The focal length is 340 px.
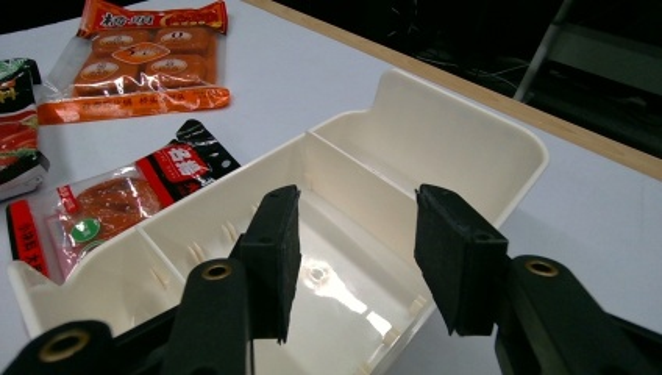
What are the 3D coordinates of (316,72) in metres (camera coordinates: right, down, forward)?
(-0.017, -0.139, 0.412)

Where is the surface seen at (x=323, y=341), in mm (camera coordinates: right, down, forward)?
(-4, 89, 195)

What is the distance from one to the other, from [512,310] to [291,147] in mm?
192

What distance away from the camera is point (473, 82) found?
1744 mm

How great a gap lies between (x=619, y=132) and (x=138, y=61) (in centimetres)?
191.8

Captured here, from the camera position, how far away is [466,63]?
1.832m

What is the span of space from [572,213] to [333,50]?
33.5cm

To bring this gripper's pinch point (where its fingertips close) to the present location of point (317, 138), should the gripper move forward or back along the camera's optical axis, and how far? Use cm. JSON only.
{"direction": "forward", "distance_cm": 12.0}

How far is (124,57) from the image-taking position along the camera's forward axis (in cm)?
37.1

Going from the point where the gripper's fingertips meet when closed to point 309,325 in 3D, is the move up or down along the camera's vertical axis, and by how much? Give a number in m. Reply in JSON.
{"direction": "down", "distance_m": 0.075}

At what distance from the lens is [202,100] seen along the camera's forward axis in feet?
1.142

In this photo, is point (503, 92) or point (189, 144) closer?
point (189, 144)

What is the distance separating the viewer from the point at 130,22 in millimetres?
462

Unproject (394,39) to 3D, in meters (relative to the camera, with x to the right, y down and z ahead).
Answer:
(0.326, -0.755, 1.732)

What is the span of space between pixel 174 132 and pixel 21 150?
0.366 ft

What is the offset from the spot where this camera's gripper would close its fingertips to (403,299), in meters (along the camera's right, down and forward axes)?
(0.037, 0.064, 0.101)

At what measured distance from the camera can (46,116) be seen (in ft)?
1.057

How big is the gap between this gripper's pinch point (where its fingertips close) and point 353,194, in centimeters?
12.3

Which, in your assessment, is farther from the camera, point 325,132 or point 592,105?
point 592,105

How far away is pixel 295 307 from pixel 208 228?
0.074 metres

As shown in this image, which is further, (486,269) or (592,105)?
(592,105)

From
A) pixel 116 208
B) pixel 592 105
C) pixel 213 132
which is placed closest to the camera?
pixel 116 208

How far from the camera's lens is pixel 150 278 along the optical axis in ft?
0.658

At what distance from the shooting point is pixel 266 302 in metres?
0.073

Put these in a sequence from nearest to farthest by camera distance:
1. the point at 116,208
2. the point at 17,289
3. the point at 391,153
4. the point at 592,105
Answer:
the point at 17,289 < the point at 116,208 < the point at 391,153 < the point at 592,105

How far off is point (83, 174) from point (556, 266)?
330mm

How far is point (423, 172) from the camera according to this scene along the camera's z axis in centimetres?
26.5
